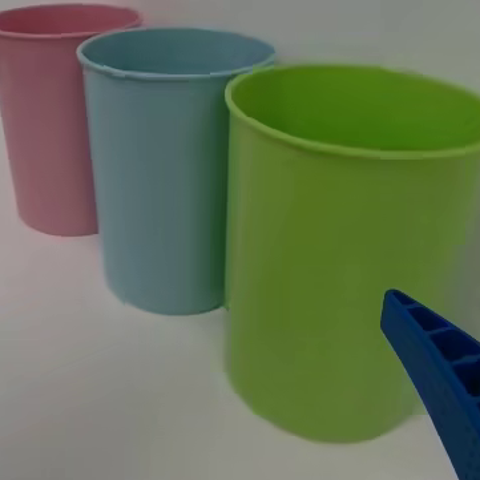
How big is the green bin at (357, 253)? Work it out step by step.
Actual span ≈ 26.3 cm
Edges: (361, 440), (363, 67)
Apparent span = √((363 − 361)² + (440 − 67)²) = 373 px
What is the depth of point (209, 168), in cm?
40.2
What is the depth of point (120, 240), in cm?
45.2
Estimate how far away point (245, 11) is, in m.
0.488
